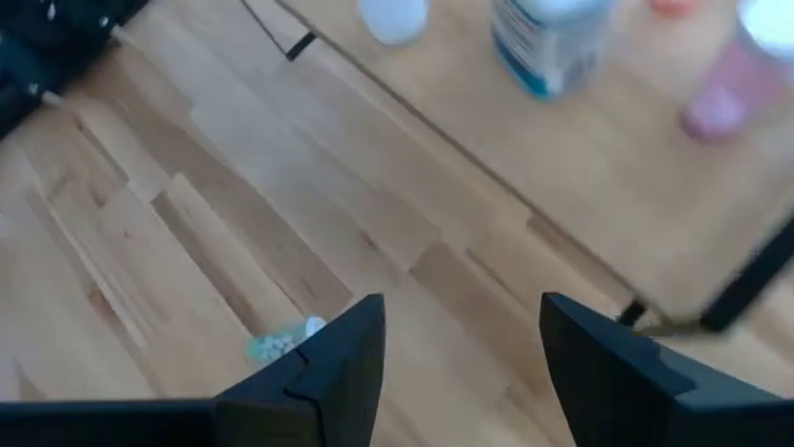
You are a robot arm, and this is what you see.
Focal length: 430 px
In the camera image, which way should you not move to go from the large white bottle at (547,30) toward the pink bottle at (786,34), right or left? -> Left
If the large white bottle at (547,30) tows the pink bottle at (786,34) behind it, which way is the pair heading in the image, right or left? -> Left
